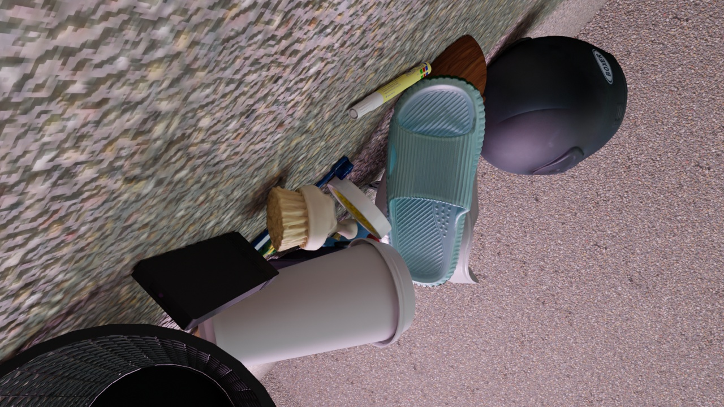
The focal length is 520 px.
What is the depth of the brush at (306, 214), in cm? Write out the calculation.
Opposite edges: (266, 223), (355, 223)
Actual size parallel to the image plane: about 9.7 cm
Size in the image = 355 - 266 = 89 px
Distance from the camera = focal length * actual size / size in the image = 520 * 9.7 / 89 = 56.7 cm
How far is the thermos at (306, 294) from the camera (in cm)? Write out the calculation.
Opposite edges: (201, 337), (403, 260)
Actual size parallel to the image plane: about 24.2 cm
Size in the image = sqrt((403 - 201)^2 + (337 - 260)^2) = 216 px
Distance from the camera = focal length * actual size / size in the image = 520 * 24.2 / 216 = 58.3 cm
